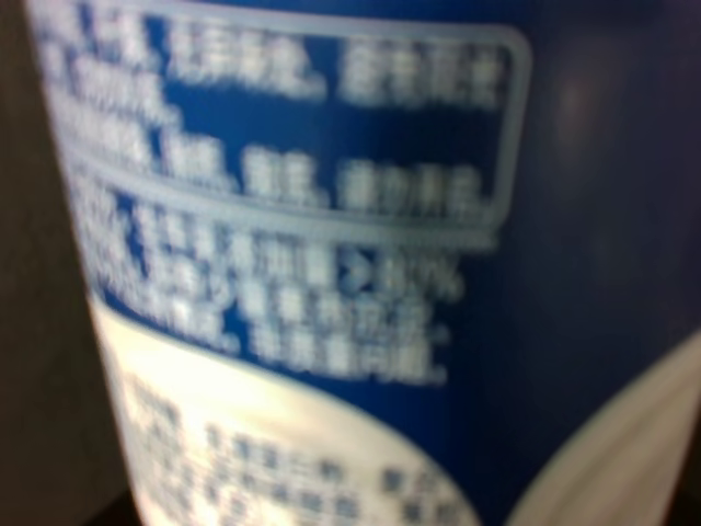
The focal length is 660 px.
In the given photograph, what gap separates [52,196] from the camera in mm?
224

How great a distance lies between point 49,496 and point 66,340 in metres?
0.057

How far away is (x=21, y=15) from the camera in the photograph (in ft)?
0.707

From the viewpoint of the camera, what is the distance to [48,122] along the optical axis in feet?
0.728

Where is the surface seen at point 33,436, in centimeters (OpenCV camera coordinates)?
(-11.0, 6.1, 23.3)

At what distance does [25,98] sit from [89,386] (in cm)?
9.9

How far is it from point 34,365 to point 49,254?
0.127 ft

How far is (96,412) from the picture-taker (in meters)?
0.236

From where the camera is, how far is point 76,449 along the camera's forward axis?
237 mm

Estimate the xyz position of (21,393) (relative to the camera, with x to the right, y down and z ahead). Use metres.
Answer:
(-0.112, 0.046, 0.231)

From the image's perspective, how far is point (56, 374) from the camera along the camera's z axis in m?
0.232

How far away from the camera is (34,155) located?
0.222 meters

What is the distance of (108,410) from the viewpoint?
23.6 centimetres

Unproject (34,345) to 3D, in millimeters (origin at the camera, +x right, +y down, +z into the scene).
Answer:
(-107, 29, 229)

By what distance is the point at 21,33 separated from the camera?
21.6cm
